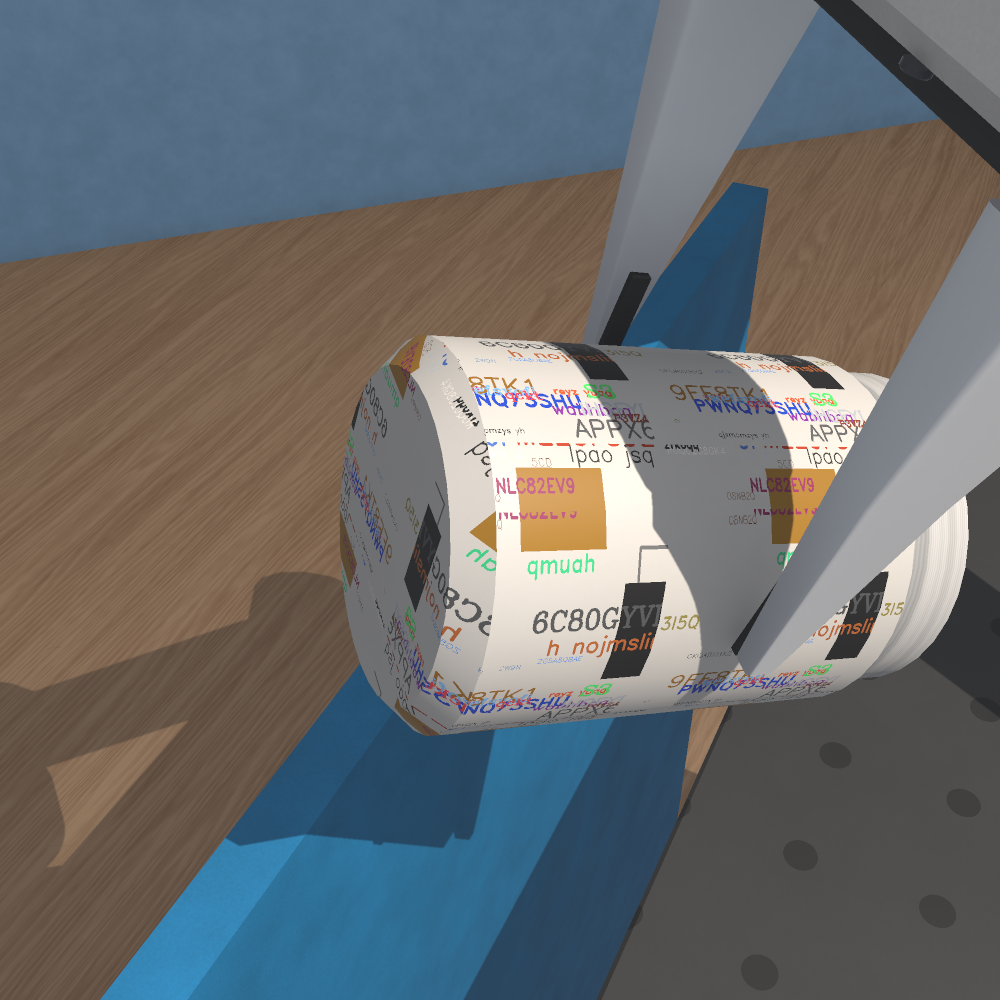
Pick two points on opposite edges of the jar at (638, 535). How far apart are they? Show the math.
Real size ≈ 13.4 cm
Endpoints: (340, 535), (967, 535)
Apparent size = 967 - 340 = 627 px
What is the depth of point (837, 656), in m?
0.231
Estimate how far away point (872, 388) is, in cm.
24.8
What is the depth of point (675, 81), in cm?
21.5
